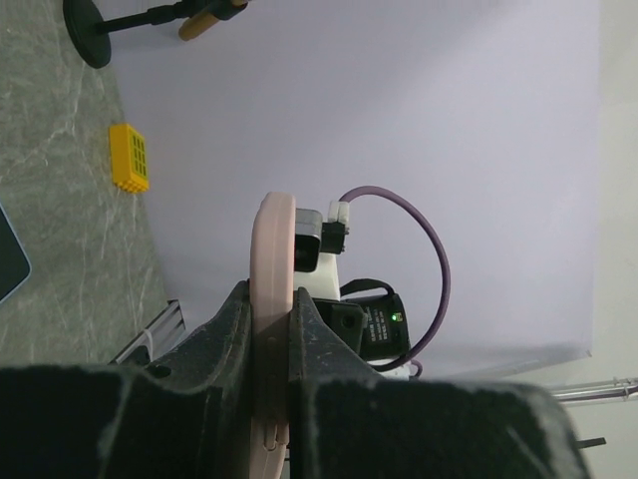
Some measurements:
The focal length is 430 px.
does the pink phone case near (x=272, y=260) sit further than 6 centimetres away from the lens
yes

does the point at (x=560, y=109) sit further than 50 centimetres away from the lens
yes

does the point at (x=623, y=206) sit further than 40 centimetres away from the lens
yes

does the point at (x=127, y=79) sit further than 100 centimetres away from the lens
no

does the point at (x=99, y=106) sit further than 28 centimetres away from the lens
yes

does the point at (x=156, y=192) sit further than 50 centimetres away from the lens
yes

